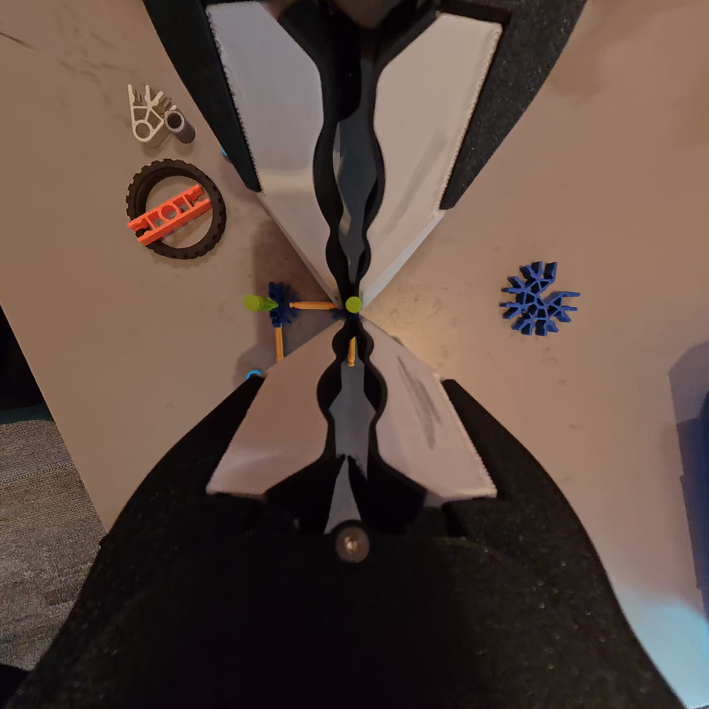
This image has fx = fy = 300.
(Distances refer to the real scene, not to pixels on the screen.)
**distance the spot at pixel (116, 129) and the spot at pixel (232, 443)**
16.8 centimetres

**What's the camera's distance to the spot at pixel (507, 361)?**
16.3 centimetres

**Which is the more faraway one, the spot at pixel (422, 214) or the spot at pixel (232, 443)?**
the spot at pixel (422, 214)

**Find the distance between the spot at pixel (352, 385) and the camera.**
16.4 centimetres

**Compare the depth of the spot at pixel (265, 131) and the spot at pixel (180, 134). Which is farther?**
the spot at pixel (180, 134)

